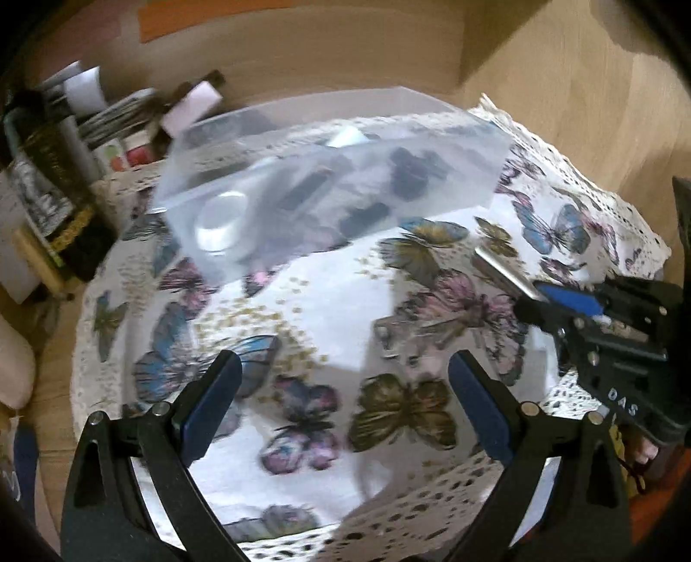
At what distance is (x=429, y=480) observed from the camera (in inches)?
3.73

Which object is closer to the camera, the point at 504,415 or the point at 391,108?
the point at 504,415

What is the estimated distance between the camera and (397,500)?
0.089 metres

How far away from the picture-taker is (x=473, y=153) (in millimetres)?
170

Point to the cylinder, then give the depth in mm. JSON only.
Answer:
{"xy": [503, 270], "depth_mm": 155}

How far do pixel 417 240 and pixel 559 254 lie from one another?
144 mm

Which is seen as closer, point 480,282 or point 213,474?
point 213,474

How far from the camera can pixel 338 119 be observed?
0.917 feet

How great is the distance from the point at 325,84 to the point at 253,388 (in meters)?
0.406

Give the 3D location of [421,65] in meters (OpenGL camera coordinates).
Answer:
(0.133, 0.376, -0.340)

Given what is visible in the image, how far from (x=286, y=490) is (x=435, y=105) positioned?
334 millimetres

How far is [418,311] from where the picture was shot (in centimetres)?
15.6

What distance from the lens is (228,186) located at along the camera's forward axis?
0.117m

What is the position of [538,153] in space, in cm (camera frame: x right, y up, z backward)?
(30.6, 20.0, -30.4)

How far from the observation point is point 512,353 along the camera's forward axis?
5.31 inches

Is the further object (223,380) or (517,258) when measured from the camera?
(517,258)

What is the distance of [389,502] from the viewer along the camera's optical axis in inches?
3.48

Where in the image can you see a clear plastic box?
(328,182)

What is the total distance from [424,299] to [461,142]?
0.375 ft
